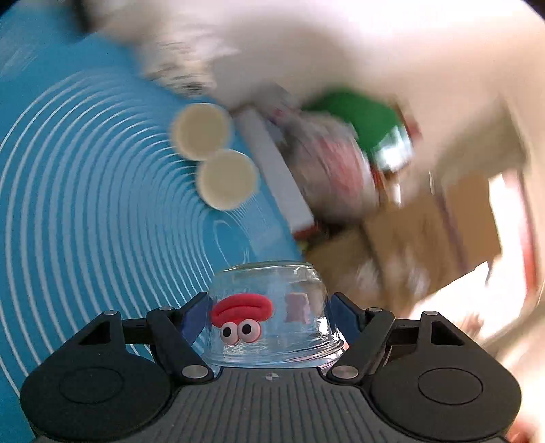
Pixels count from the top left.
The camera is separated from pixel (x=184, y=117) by 237 mm.
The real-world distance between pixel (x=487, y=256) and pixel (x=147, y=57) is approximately 770 mm.
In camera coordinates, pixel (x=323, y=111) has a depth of 715 mm.
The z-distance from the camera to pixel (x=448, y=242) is 493 mm.
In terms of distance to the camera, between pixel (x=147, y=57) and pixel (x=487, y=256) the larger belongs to pixel (x=487, y=256).
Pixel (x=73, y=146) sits 121 mm from the camera.
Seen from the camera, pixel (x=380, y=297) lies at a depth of 627 mm.
